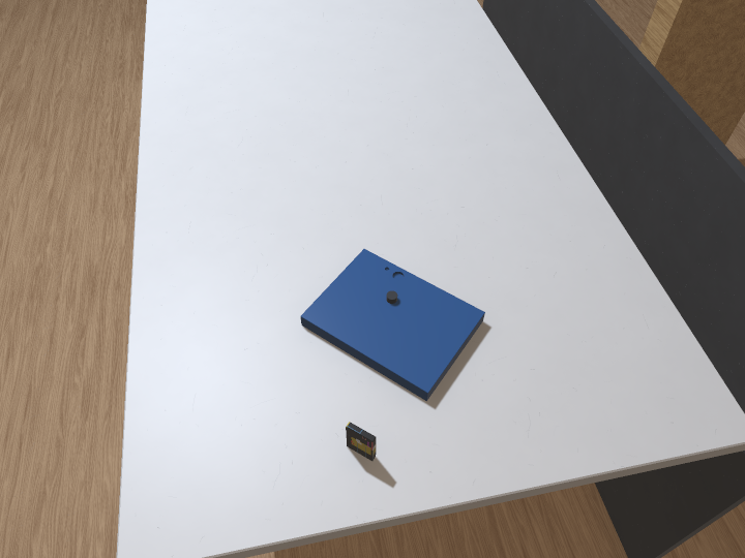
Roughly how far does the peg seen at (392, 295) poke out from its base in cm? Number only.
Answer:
1.0
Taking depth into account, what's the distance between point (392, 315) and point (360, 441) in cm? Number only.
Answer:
19.7
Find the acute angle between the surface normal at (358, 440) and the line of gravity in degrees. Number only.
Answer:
89
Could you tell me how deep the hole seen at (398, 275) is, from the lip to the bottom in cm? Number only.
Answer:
0.5
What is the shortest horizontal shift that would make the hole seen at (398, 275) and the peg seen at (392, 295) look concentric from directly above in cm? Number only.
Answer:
4.4
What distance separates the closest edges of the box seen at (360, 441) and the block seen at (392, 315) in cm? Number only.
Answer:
9.9
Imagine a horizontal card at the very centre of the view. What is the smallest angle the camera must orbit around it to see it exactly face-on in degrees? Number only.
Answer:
39
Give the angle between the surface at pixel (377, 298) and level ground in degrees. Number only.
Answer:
0
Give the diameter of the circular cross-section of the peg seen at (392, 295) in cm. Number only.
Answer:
1.6
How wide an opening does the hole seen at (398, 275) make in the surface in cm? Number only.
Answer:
1.7
